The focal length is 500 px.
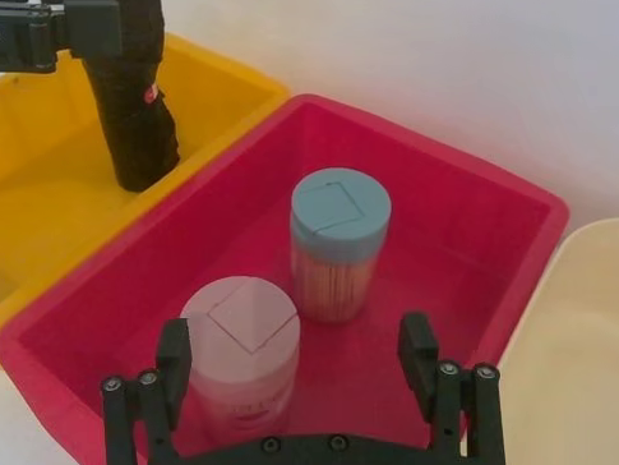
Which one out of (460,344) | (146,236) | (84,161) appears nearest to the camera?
(146,236)

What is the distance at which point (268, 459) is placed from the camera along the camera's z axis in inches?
4.21

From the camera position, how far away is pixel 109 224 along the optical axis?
0.840 ft

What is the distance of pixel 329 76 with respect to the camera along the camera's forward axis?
401 millimetres

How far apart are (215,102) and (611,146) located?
0.898 feet

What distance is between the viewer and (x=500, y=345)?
0.782 ft

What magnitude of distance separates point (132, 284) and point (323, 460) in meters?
0.19

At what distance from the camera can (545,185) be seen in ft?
1.14

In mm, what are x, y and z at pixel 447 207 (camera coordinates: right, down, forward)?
(89, -16, 334)

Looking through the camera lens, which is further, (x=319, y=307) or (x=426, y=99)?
(x=426, y=99)

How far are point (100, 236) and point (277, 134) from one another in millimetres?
134

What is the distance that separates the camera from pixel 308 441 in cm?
11.1

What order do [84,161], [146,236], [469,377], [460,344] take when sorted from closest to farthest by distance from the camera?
[469,377] → [146,236] → [460,344] → [84,161]

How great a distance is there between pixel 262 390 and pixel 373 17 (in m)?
0.27

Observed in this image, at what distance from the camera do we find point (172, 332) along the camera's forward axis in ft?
0.53

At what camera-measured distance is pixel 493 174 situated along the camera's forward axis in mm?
311

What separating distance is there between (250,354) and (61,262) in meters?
0.11

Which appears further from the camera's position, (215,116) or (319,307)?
(215,116)

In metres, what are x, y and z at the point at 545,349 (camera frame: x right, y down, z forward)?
(0.135, 0.067, 0.300)

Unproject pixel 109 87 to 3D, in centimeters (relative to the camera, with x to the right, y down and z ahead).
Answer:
(-12.2, -8.8, 29.4)

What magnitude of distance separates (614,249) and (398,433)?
0.502 feet

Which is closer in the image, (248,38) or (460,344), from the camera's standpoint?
(460,344)

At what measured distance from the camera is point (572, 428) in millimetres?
272
